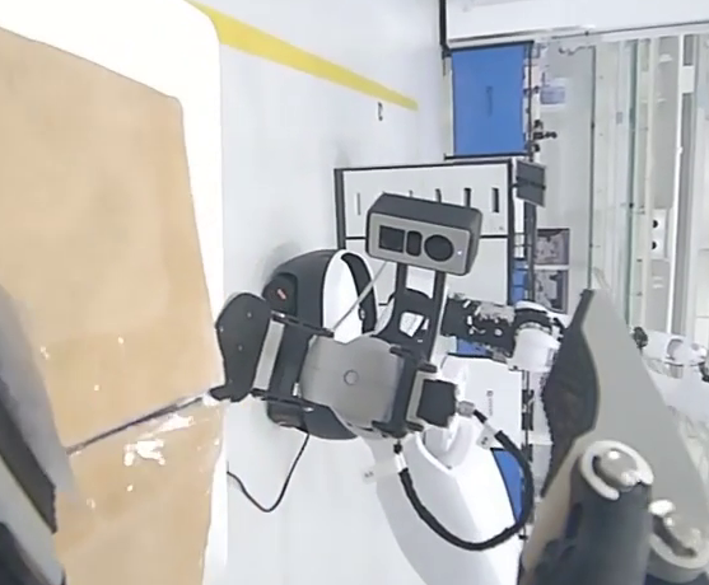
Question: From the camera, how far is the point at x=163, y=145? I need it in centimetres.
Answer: 22.3 cm

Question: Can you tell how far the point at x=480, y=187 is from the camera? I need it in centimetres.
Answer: 293.7 cm

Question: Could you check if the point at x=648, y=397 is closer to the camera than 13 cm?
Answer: yes

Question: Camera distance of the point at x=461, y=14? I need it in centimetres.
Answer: 579.3 cm

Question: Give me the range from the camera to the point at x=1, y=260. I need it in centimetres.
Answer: 15.1 cm

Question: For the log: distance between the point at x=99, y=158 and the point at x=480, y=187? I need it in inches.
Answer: 112.8 in

